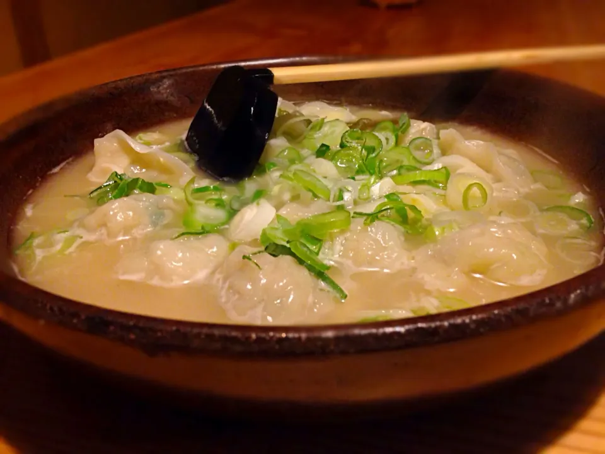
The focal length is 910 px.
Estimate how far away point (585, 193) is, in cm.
36.0
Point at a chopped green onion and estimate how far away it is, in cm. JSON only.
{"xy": [310, 267], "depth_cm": 30.2}
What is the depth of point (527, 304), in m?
0.238
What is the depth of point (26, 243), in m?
0.329
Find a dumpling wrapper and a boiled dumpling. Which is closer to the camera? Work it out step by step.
Dumpling wrapper: at (131, 157), depth ≈ 37.9 cm
Boiled dumpling: at (489, 253), depth ≈ 30.6 cm
Compare the depths: 30.6 < 37.9
Answer: boiled dumpling
